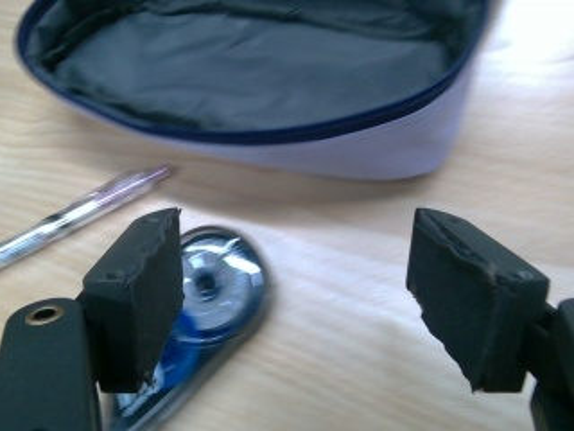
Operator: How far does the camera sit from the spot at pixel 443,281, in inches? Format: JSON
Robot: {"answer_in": 3.4}
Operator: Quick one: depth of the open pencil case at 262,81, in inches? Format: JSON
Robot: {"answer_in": 7.8}
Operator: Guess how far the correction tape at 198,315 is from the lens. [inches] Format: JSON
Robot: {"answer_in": 6.0}
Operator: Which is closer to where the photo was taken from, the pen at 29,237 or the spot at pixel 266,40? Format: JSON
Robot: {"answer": "pen at 29,237"}
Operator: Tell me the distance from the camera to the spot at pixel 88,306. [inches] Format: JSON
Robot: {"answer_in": 2.6}
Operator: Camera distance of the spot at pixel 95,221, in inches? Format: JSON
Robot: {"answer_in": 7.4}
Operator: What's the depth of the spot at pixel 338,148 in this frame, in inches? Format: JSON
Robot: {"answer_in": 5.6}
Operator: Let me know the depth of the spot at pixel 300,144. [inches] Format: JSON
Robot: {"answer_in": 5.5}
